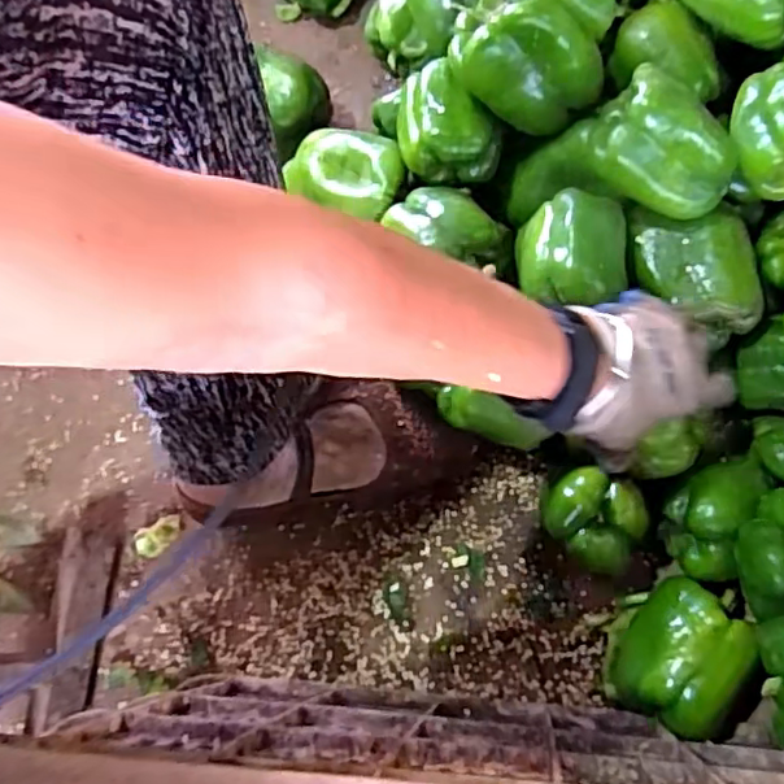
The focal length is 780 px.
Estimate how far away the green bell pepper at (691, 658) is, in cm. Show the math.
Opposite edges: (703, 585), (633, 709)
Real size ≈ 10.3 cm
Apparent size = √((703 − 633)² + (709 − 585)²) = 142 px
Depth = focal length × real size / apparent size = 780 × 10.3 / 142 = 56.6 cm
